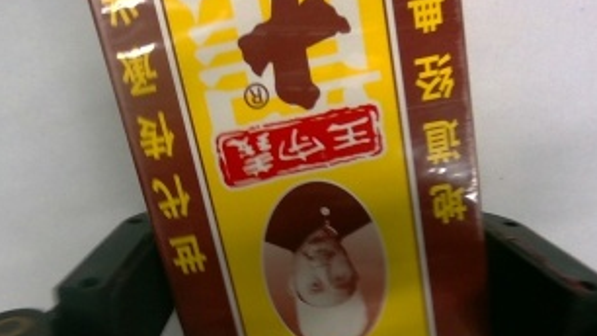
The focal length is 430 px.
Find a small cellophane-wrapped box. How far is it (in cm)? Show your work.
Location: (289, 79)
Edges: (145, 195), (475, 162)
Size in pixels = sqrt((475 - 145)^2 + (195 - 162)^2) = 332 px
Real size: about 5.1 cm
Depth = focal length * real size / size in pixels = 430 * 5.1 / 332 = 6.6 cm
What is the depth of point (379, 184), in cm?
6.6
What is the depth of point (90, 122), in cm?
9.9
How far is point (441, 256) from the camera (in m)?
0.07
